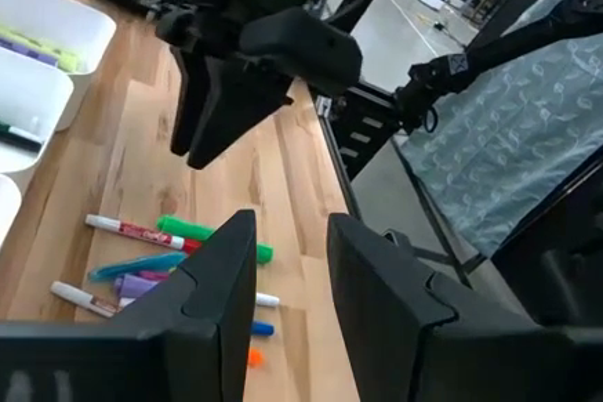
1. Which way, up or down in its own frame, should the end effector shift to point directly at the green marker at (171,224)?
down
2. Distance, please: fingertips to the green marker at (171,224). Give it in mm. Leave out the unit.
330
